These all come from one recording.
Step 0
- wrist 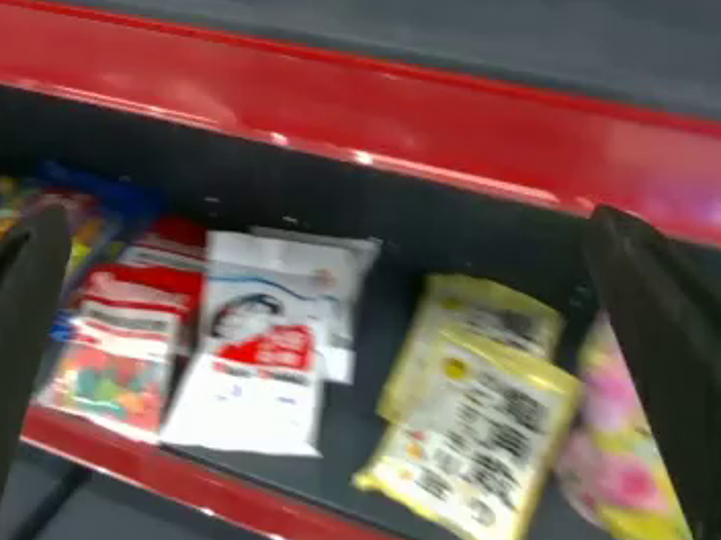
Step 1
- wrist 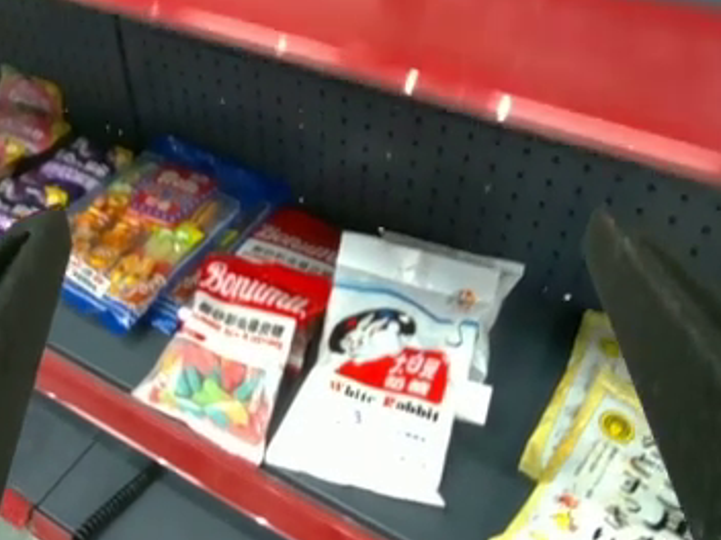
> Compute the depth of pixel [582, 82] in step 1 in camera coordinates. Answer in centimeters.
19.9
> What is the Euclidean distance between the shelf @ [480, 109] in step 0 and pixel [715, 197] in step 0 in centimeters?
8.4
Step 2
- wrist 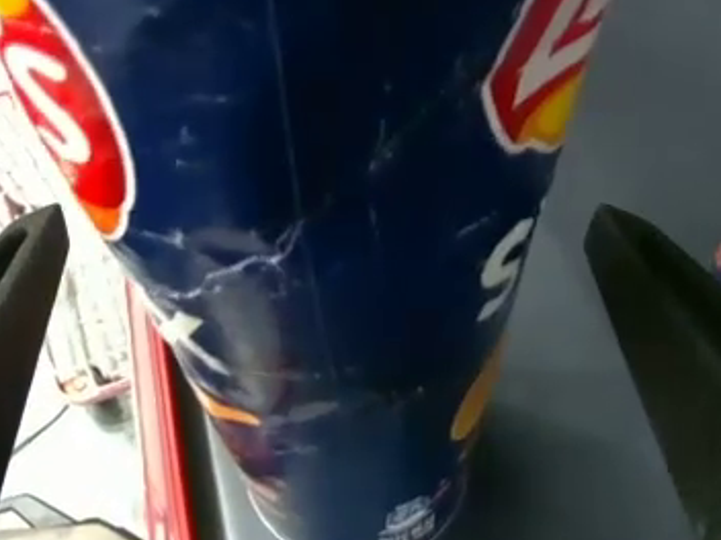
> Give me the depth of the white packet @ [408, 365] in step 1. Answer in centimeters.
56.6
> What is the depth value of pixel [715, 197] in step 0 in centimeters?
24.5
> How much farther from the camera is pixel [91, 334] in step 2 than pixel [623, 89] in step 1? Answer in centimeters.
101.9
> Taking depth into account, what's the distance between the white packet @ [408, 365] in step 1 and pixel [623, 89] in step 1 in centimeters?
39.4
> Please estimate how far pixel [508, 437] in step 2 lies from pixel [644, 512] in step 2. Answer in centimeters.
3.9
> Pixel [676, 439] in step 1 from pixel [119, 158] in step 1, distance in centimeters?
75.1
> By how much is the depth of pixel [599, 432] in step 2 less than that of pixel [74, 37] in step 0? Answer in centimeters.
6.9
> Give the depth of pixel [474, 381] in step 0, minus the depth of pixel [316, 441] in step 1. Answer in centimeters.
9.3
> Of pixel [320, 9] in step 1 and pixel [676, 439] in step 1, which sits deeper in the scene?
pixel [320, 9] in step 1
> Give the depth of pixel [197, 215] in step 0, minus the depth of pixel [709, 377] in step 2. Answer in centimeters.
70.9
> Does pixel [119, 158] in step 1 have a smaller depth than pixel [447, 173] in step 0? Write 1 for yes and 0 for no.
0
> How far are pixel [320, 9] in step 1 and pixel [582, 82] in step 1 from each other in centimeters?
8.6
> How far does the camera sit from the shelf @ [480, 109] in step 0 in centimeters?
25.0
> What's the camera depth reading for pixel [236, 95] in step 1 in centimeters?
69.6
